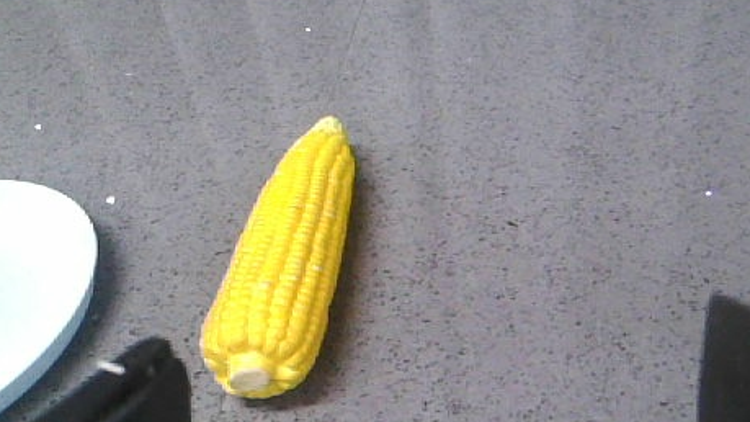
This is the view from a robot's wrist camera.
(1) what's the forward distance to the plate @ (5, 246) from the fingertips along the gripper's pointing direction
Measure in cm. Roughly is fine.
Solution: 29
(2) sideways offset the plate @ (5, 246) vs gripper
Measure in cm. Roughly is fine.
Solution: 23 to the left
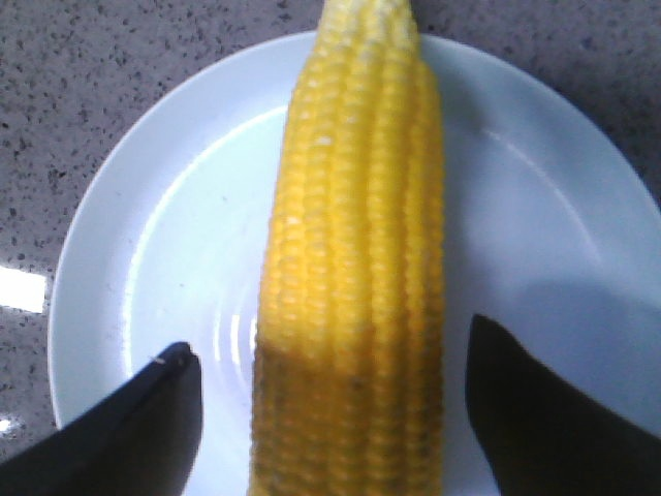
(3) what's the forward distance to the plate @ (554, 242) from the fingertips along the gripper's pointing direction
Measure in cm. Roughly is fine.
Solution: 3
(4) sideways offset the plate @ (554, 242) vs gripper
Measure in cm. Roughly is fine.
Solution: 6 to the right
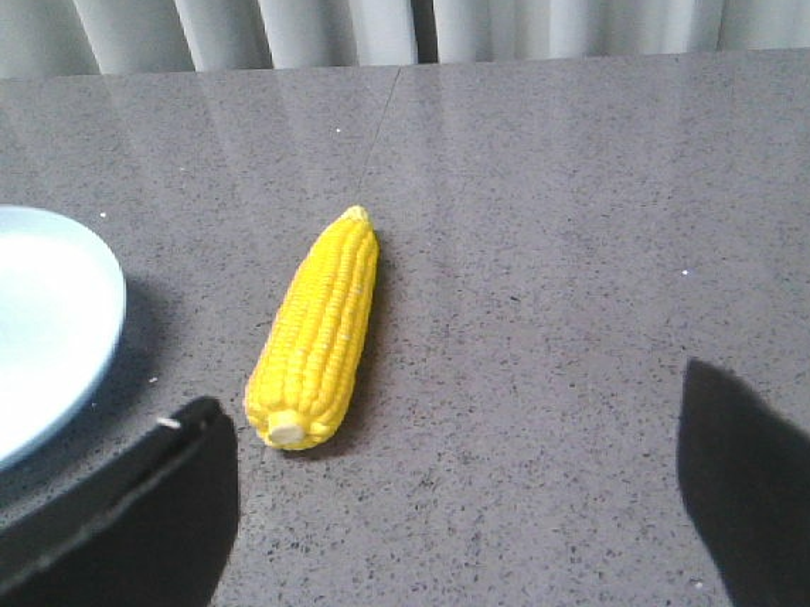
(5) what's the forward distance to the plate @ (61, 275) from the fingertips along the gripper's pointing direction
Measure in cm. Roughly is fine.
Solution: 31
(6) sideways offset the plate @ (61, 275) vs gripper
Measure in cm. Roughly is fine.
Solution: 25 to the left
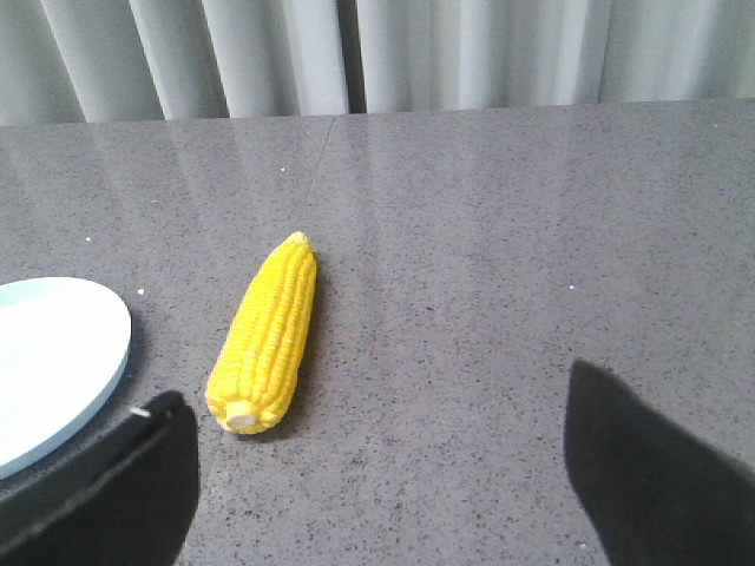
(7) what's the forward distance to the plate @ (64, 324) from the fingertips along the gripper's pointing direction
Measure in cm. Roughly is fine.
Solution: 29
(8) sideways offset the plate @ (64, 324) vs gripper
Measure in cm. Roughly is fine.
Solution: 24 to the left
